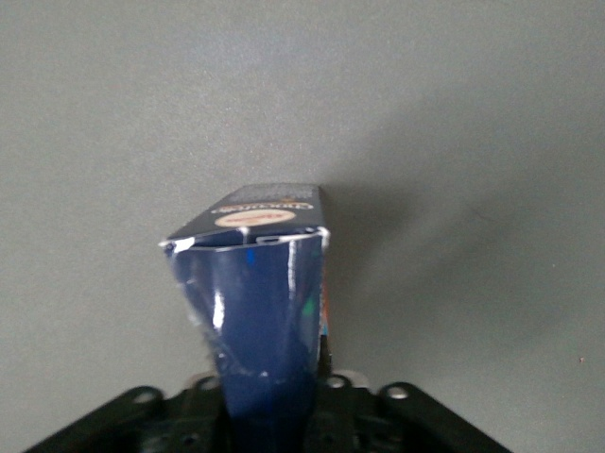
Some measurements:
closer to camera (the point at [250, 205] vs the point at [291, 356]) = point at [291, 356]
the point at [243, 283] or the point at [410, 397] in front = point at [243, 283]
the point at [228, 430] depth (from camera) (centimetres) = 10.3
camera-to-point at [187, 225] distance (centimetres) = 9.4
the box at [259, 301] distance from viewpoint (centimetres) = 8.5
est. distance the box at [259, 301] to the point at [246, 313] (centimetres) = 0.5
